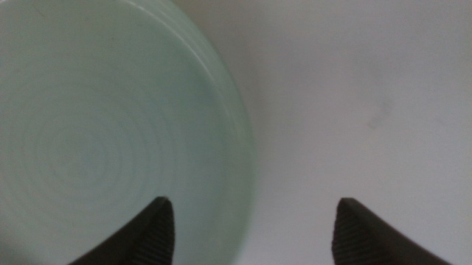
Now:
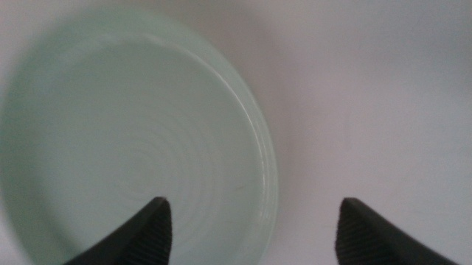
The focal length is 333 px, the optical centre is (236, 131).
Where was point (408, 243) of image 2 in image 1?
on the gripper
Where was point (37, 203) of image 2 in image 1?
out of view
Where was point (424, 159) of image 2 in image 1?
out of view
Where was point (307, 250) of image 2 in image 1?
out of view
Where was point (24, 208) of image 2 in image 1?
out of view
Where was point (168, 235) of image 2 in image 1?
on the gripper
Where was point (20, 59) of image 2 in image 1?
out of view
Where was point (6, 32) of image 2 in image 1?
out of view
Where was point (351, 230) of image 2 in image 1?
on the gripper
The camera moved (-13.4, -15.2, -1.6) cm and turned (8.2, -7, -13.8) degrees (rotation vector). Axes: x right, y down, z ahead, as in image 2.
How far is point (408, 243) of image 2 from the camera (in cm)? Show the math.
Match in image 1: it moves with the camera, so can't triangulate
Estimated depth ≈ 8.5 cm
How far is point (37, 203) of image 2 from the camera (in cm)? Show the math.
Match in image 1: out of view, so can't triangulate
Estimated depth ≈ 23.3 cm
